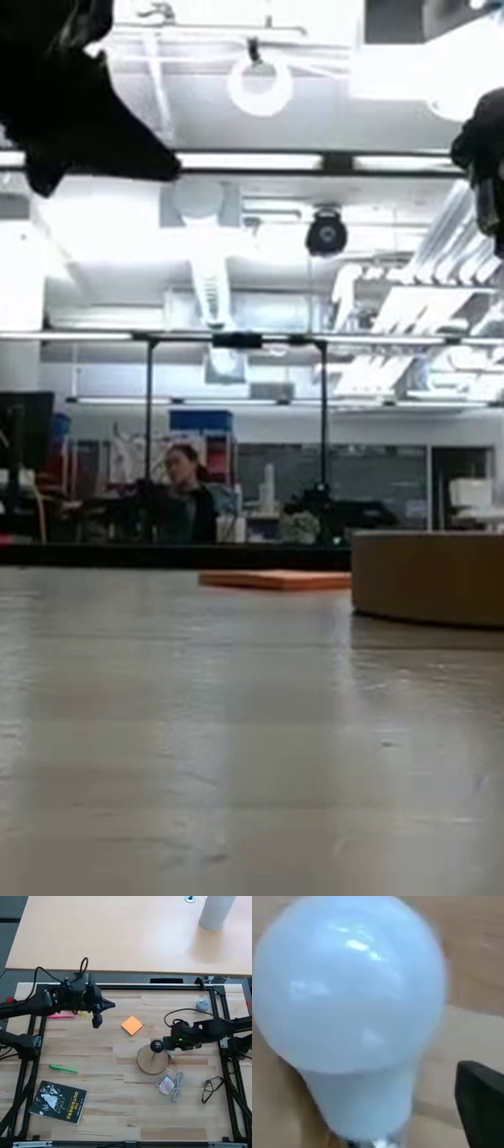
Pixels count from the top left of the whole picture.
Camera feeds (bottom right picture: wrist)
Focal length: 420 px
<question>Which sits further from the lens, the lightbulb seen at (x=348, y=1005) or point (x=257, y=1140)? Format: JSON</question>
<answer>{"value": "point (x=257, y=1140)"}</answer>
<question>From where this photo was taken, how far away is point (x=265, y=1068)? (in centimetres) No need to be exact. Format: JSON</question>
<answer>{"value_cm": 14}</answer>
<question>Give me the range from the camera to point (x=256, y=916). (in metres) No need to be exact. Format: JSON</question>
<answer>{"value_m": 0.16}</answer>
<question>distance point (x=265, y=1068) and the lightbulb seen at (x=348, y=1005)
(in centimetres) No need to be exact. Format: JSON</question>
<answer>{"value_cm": 5}</answer>
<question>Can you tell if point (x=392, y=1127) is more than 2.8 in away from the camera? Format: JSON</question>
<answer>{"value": true}</answer>
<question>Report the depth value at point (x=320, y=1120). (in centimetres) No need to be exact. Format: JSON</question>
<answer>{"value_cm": 15}</answer>
